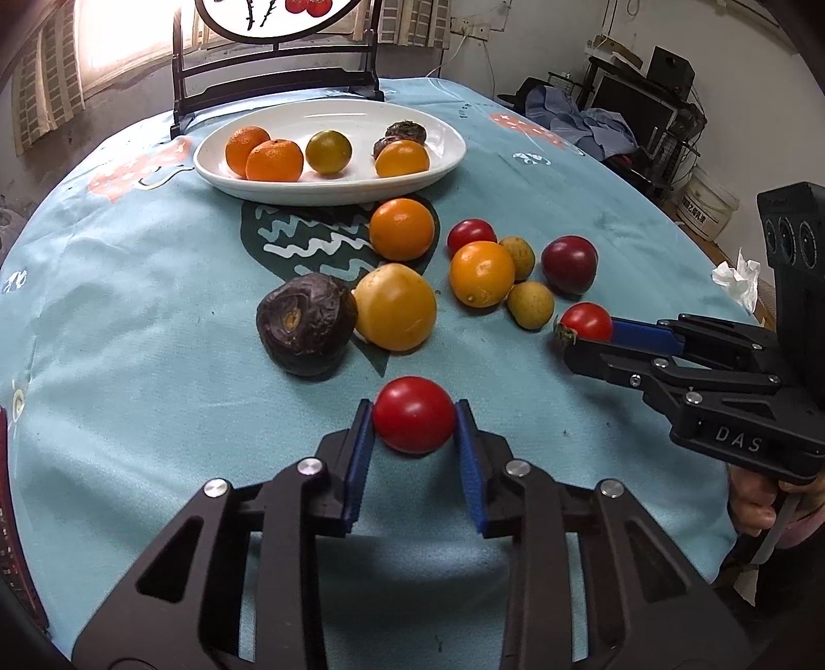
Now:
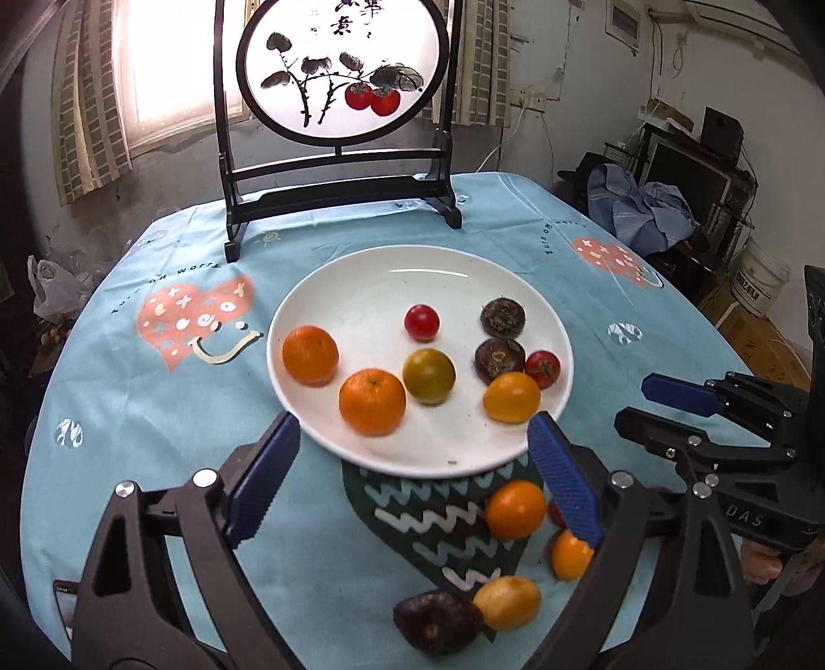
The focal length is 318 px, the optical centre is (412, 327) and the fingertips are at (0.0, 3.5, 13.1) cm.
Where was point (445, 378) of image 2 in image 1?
[342, 150]
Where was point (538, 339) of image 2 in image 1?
[437, 147]
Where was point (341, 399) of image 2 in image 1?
[246, 163]
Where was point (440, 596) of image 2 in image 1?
[309, 279]
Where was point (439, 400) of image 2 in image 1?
[335, 170]
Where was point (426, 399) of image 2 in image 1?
[323, 169]
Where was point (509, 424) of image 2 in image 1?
[397, 175]
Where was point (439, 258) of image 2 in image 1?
[352, 106]
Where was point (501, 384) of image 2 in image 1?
[390, 147]
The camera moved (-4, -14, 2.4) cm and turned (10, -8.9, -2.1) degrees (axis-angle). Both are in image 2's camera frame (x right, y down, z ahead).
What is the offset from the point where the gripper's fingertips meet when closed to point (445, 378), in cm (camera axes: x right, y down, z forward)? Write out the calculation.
Match in image 1: (342, 150)
Lens distortion: too large to triangulate
Estimated depth ≈ 22.3 cm
Right of the camera = (x - centre x) · depth / focal length = (445 - 412) · 22.3 / 318 = 2.3 cm
Down from the camera = (y - centre y) · depth / focal length = (378 - 327) · 22.3 / 318 = 3.6 cm
Offset = (right, down, depth) - fingertips = (2.3, 3.6, 22.3) - (0.0, 3.5, 13.1) = (2.3, 0.1, 9.2) cm
Is that point where the fingertips would close? no
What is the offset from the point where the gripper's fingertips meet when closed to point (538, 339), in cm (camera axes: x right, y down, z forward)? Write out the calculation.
Match in image 1: (437, 147)
Lens distortion: too large to triangulate
Estimated depth ≈ 28.1 cm
Right of the camera ≈ 11.7 cm
Down from the camera ≈ 1.2 cm
Offset = (right, down, depth) - fingertips = (11.7, 1.2, 28.1) - (0.0, 3.5, 13.1) = (11.7, -2.3, 15.0) cm
Is that point where the fingertips would close? no
